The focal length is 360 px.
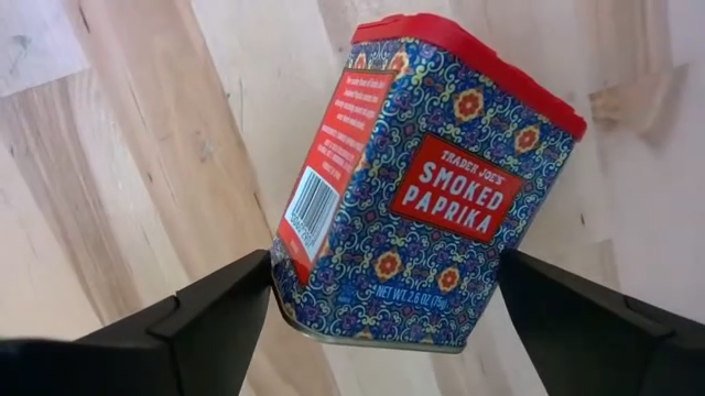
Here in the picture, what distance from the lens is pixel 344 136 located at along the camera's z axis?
92 millimetres

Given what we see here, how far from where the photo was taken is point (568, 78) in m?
0.14

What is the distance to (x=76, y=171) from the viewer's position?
139 millimetres

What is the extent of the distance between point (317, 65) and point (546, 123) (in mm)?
81

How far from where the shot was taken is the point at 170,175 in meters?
0.14

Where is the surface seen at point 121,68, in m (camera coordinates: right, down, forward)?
(-0.087, -0.049, 0.131)

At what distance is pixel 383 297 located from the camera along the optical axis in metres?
0.10

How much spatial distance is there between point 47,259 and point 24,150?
45 millimetres

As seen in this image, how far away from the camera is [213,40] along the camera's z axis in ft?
0.43

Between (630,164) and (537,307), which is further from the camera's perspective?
(630,164)

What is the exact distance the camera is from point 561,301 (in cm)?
7.9

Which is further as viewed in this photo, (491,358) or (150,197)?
(491,358)

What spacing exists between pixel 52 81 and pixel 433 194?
0.14 metres

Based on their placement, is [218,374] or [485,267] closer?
[218,374]

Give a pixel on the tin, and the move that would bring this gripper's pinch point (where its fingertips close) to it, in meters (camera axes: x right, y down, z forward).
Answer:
(430,187), offset (0.008, -0.023, -0.021)

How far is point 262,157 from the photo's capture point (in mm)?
139

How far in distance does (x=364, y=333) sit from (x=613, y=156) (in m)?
0.12

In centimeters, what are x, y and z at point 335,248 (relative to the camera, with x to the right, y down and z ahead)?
(-0.5, 1.1, 8.6)
